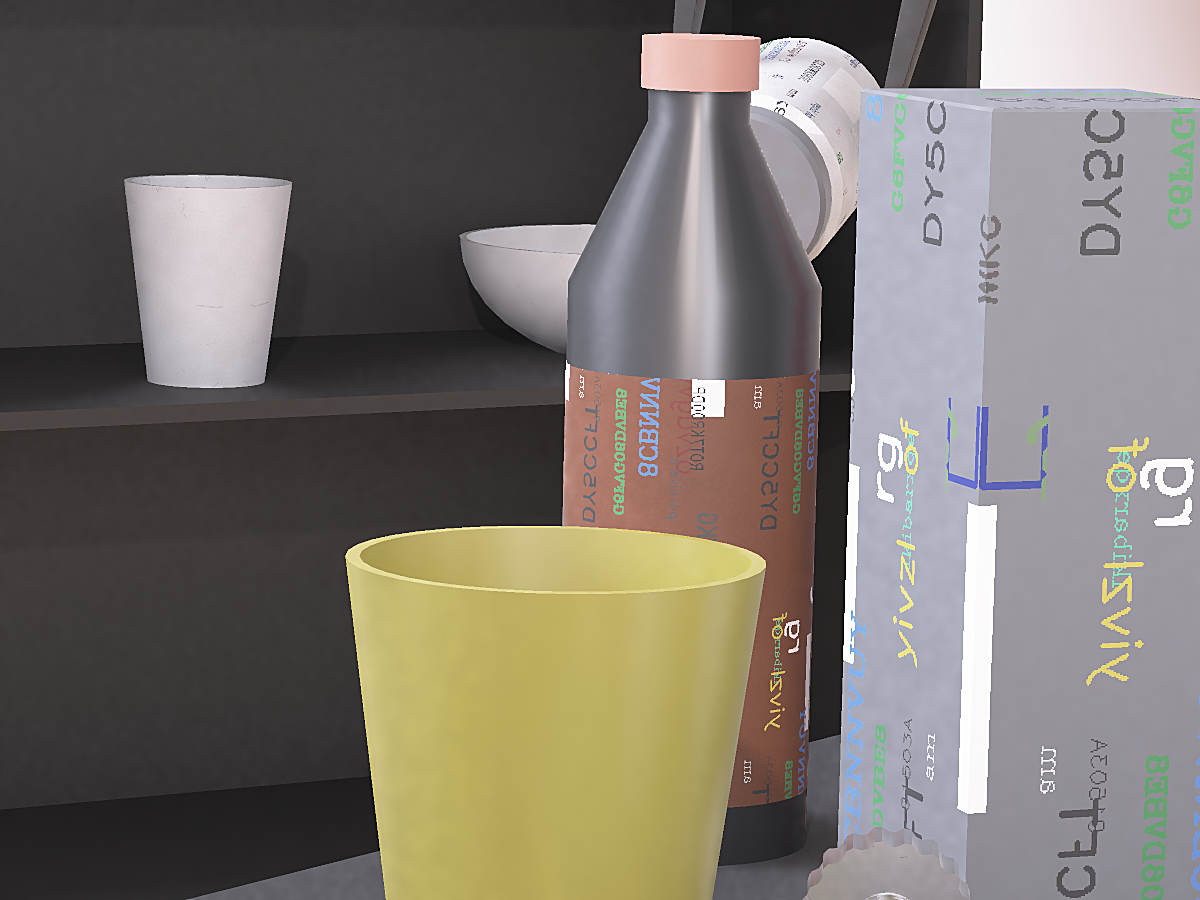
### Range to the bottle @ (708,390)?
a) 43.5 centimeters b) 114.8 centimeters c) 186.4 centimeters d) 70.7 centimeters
b

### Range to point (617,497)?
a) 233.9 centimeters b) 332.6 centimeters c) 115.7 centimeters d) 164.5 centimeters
c

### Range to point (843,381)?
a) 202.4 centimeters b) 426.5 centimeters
a

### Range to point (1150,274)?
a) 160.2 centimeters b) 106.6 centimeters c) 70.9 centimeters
b

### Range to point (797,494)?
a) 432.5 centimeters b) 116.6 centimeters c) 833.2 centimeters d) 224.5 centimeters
b

